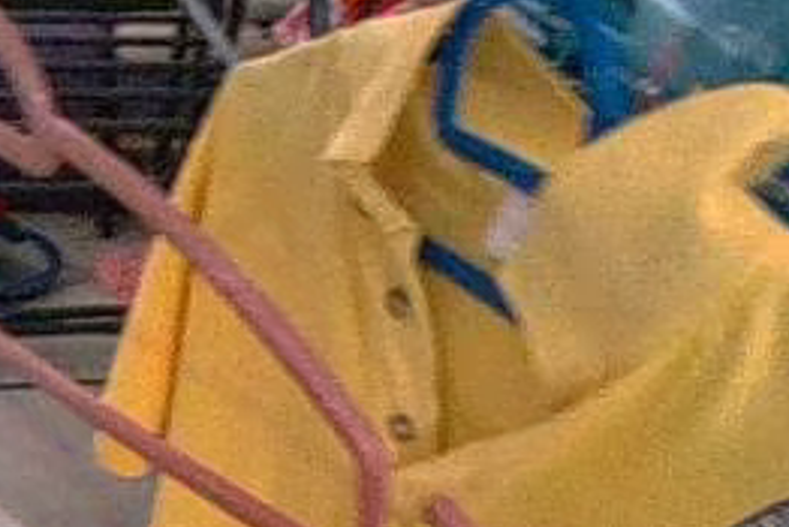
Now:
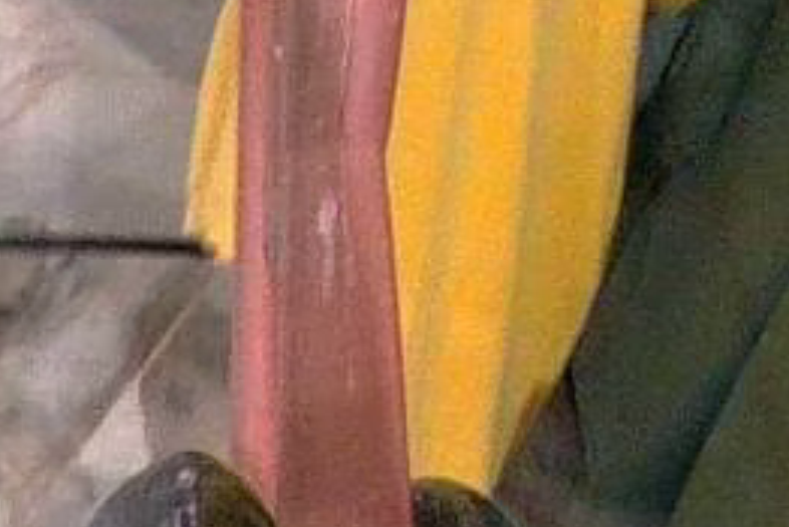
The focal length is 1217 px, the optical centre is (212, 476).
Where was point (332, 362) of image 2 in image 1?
out of view
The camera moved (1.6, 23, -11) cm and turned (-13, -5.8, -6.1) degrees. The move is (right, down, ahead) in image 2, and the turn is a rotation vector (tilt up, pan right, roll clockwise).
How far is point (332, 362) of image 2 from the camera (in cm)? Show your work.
Match in image 1: out of view, so can't triangulate
Estimated depth ≈ 7.7 cm
